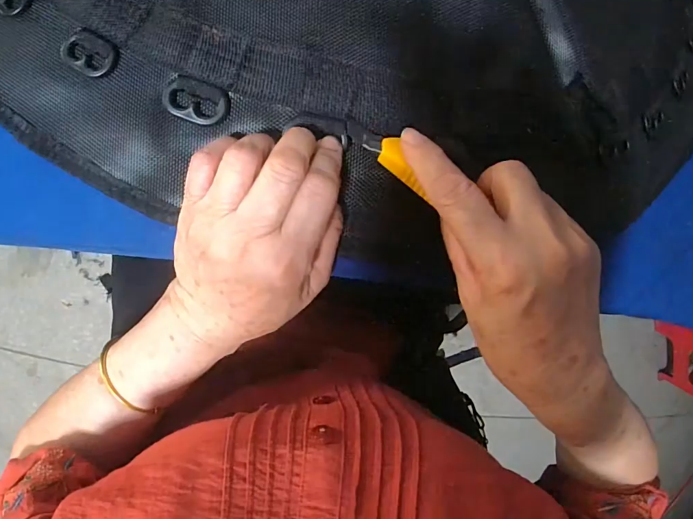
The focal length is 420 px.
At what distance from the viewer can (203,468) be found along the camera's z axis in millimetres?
182

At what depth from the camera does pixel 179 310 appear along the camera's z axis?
244 millimetres

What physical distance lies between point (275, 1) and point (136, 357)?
9.77 inches

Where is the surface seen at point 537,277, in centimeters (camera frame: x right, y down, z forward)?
(8.9, 0.6, 17.9)

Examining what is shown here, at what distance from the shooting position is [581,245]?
0.185 meters

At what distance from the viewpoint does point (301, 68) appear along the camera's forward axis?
235 mm

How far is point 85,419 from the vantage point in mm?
240

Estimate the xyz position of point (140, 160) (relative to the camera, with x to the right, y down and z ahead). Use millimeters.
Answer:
(-123, -64, 231)

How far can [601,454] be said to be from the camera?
0.236 metres

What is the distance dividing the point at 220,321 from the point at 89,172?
0.128 metres

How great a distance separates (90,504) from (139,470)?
0.034 metres

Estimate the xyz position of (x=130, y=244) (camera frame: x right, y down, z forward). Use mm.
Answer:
(-137, -12, 242)

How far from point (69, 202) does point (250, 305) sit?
13.8 cm

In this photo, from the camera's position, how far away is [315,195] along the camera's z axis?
210 millimetres

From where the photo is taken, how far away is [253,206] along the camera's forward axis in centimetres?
20.4

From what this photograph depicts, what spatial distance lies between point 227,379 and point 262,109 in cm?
20.6

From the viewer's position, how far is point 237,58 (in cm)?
22.7
